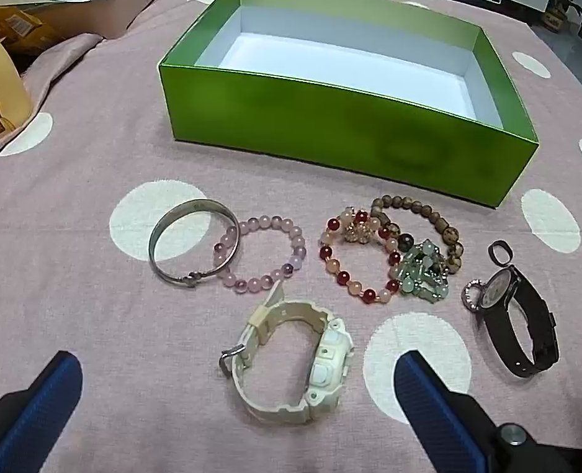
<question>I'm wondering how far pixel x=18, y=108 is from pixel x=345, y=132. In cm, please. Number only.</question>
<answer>31.1</answer>
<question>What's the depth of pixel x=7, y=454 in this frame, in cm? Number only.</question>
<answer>5.4</answer>
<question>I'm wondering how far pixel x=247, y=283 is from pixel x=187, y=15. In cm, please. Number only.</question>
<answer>40.4</answer>
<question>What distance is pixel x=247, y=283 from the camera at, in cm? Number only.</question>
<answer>22.7</answer>
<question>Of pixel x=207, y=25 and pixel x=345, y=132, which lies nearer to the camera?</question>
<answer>pixel x=345, y=132</answer>
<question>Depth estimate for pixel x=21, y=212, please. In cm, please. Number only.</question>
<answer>24.5</answer>
